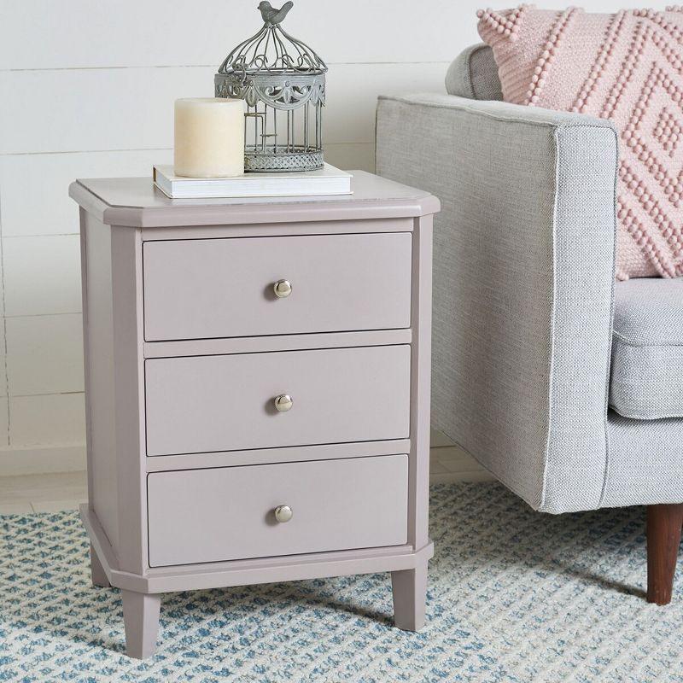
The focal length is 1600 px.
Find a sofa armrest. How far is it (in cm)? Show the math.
Location: (516, 283)
Edge pixels: (486, 102), (557, 511)
Size in pixels = √((557 − 486)² + (511 − 102)²) = 415 px
Real size ≈ 55.3 cm
Depth = focal length × real size ÷ size in pixels = 1600 × 55.3 ÷ 415 = 213.2 cm
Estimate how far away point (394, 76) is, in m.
2.739
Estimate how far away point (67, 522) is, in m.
2.520
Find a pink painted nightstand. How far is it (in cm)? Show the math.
Location: (254, 390)
Edge pixels: (248, 581), (261, 202)
Size in pixels = √((261 − 248)² + (581 − 202)²) = 379 px
Real size ≈ 48.0 cm
Depth = focal length × real size ÷ size in pixels = 1600 × 48.0 ÷ 379 = 202.6 cm
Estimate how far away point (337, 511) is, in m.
2.075
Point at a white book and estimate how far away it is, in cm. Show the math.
Location: (253, 184)
Edge pixels: (156, 184), (349, 183)
Size in pixels = √((349 − 156)² + (184 − 183)²) = 193 px
Real size ≈ 24.3 cm
Depth = focal length × real size ÷ size in pixels = 1600 × 24.3 ÷ 193 = 201.5 cm
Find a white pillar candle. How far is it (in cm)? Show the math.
Location: (209, 137)
Edge pixels: (207, 177), (210, 97)
Size in pixels = √((210 − 207)² + (177 − 97)²) = 80 px
Real size ≈ 10.1 cm
Depth = focal length × real size ÷ size in pixels = 1600 × 10.1 ÷ 80 = 202.0 cm
